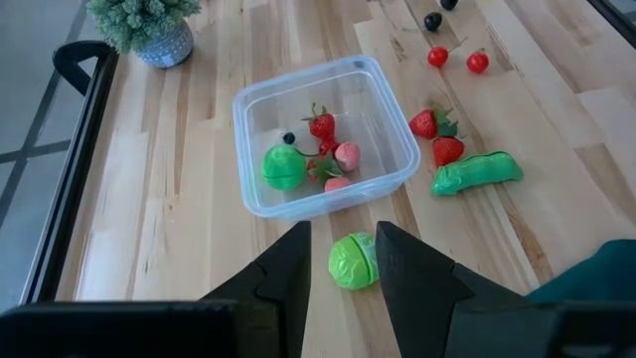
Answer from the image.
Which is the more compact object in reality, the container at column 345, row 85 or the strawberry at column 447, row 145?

strawberry

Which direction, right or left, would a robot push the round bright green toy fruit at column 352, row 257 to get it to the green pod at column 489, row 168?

right

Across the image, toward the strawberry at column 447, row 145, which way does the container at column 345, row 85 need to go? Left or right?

right

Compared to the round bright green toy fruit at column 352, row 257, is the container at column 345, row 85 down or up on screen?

up

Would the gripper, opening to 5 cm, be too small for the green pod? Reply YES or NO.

NO

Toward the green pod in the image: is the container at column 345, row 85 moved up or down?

down

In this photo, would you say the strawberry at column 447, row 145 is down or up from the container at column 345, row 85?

down

